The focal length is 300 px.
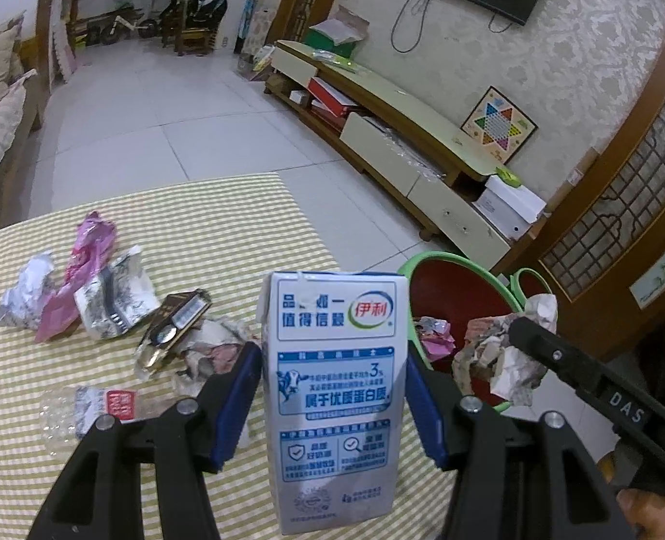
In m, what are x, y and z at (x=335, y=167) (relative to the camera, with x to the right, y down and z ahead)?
(0.014, -0.484, 1.359)

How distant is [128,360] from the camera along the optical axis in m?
0.212

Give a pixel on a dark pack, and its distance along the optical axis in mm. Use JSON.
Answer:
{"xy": [178, 322], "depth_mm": 201}

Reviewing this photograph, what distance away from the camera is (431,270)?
1.379ft

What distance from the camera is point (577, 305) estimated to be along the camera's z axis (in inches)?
41.24

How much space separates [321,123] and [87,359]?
1.529 m

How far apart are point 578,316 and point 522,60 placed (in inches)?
48.35

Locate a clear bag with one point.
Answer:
[91, 409]

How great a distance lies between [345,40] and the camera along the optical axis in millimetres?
1408

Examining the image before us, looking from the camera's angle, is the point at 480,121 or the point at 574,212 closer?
the point at 574,212

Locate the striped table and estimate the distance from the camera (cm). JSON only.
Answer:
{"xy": [216, 220], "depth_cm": 34.6}

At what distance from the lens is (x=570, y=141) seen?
897 mm

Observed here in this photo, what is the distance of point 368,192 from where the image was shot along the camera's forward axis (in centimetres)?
131.7

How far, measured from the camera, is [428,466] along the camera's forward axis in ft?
0.789

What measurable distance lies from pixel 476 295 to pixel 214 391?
454mm

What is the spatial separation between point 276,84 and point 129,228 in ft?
5.640

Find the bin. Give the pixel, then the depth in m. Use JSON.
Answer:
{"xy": [449, 278], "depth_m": 0.441}

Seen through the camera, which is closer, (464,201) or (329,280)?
(329,280)

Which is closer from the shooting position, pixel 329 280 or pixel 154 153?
pixel 329 280

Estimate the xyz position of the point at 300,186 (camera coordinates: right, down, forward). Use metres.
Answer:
(-0.132, -0.340, 1.183)

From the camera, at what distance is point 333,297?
98 millimetres
